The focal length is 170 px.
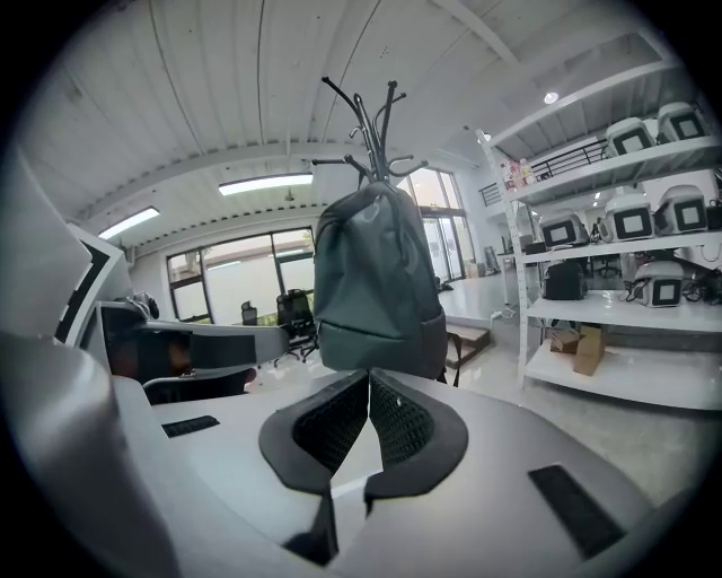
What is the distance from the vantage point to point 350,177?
8.451 feet

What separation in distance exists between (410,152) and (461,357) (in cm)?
272.0

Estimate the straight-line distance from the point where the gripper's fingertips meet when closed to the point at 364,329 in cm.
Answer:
18.7

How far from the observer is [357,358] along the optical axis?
0.298 m

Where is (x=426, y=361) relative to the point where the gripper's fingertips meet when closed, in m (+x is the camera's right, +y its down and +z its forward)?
(0.102, 0.067, 0.152)

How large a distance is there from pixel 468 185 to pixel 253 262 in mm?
6810

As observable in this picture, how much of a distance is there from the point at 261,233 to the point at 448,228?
510.8 cm

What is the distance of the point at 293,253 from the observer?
3.418 meters

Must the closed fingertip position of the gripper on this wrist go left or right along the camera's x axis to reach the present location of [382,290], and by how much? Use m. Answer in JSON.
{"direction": "right", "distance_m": 0.029}

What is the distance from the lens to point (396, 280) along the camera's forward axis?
25.1 centimetres

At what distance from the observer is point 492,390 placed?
41.23 inches

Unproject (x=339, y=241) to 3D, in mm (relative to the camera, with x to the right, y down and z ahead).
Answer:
(-67, -106, 366)

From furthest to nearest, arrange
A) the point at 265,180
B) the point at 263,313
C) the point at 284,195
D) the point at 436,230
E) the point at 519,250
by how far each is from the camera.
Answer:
the point at 436,230, the point at 263,313, the point at 284,195, the point at 265,180, the point at 519,250

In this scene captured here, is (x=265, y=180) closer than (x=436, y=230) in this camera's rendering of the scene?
Yes

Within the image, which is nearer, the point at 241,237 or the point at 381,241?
the point at 381,241

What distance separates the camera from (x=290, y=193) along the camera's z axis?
2122mm

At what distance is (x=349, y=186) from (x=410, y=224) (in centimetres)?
321.2

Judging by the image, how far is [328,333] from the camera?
0.349 m

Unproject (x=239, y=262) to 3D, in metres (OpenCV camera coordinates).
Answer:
(-2.668, -0.539, 2.987)

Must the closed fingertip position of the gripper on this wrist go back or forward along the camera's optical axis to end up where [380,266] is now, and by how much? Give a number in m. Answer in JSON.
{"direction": "forward", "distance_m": 0.154}

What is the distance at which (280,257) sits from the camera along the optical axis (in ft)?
10.885

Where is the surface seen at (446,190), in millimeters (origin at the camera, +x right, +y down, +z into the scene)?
(2543, -3258, 4888)

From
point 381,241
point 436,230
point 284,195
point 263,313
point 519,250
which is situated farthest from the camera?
point 436,230

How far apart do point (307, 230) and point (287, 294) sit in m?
1.526

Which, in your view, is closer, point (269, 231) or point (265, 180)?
point (265, 180)

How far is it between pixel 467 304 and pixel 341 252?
109.39 inches

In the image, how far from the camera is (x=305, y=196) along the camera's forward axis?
287.7 centimetres
